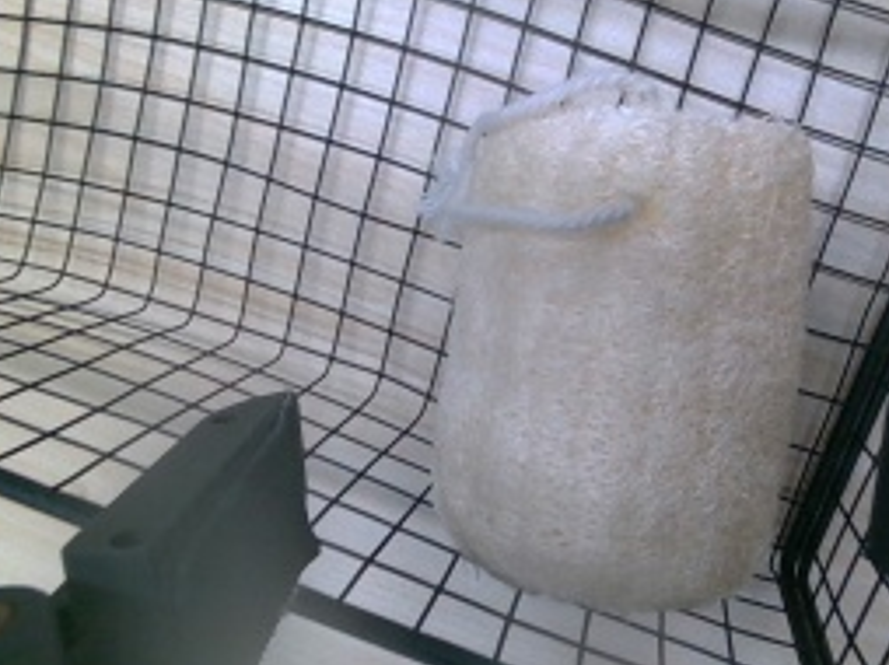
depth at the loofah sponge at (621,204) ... 11cm.
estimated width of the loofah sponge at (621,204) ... 6cm.
